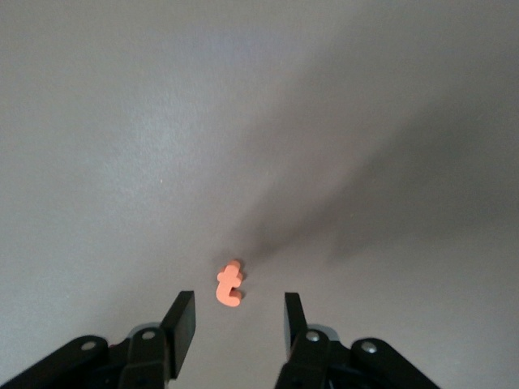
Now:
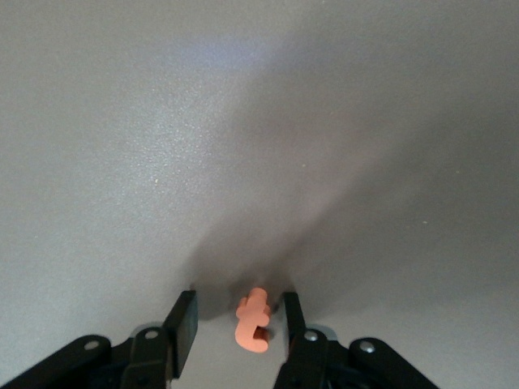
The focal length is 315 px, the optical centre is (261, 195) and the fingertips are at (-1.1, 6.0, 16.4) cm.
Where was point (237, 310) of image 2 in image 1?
[218, 275]
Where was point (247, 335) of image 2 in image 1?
[225, 293]
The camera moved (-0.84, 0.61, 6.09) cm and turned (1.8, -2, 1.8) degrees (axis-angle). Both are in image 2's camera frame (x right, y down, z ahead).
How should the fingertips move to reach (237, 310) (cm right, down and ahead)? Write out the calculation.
Match in image 1: (218, 275)
Lens distortion: small
With the camera's turn undone = (218, 275) rotated by (-1.8, 2, -1.8) degrees = (232, 286)
Disparity in y = 286 - 310 = -24 px
Pixels from centre = 286 - 195 = 91 px
Depth = (focal length * move down - pixels from centre * move ahead) / disparity = (315 * 0.61 - 91 * 6.09) / (-24) = (192.15 - 554.19) / (-24) = -362.04 / (-24) = 15.1 cm
Right of the camera = (x - centre x) * depth / focal length = (237 - 261) * 15.1 / 315 = -1.2 cm
Down from the camera = (y - centre y) * depth / focal length = (310 - 195) * 15.1 / 315 = 5.5 cm
Offset = (right, down, depth) - fingertips = (-1.2, 5.5, 15.1) - (-1.1, 6.0, 16.4) = (-0.1, -0.5, -1.3) cm
Between the fingers? yes
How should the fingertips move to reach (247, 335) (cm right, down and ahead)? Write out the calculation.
Match in image 1: (225, 293)
Lens distortion: small
With the camera's turn undone = (225, 293) rotated by (-1.8, 2, -1.8) degrees = (239, 305)
Disparity in y = 305 - 335 = -30 px
Pixels from centre = 305 - 195 = 110 px
Depth = (focal length * move down - pixels from centre * move ahead) / disparity = (315 * 0.61 - 110 * 6.09) / (-30) = (192.15 - 669.9) / (-30) = -477.75 / (-30) = 15.9 cm
Right of the camera = (x - centre x) * depth / focal length = (247 - 261) * 15.9 / 315 = -0.7 cm
Down from the camera = (y - centre y) * depth / focal length = (335 - 195) * 15.9 / 315 = 7.1 cm
Offset = (right, down, depth) - fingertips = (-0.7, 7.1, 15.9) - (-1.1, 6.0, 16.4) = (0.4, 1.1, -0.5) cm
Between the fingers? maybe
